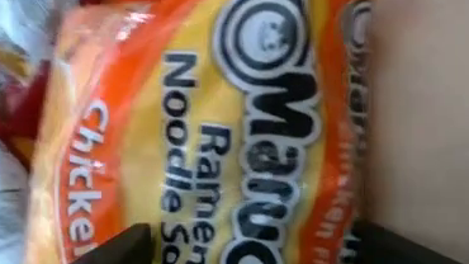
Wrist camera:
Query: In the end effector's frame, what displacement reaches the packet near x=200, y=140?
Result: 0.015 m to the left; 0.030 m up; 0.006 m back
